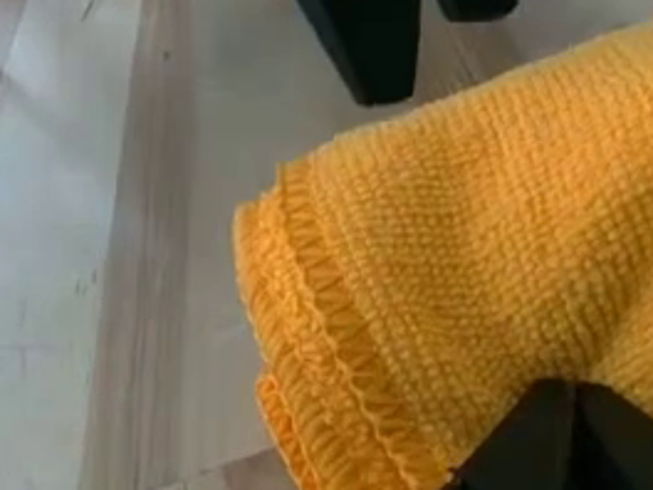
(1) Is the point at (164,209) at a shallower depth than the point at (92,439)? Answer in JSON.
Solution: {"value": false}
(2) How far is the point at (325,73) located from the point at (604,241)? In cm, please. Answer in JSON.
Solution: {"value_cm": 11.6}
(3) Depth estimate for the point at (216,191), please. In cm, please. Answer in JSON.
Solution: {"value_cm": 18.4}
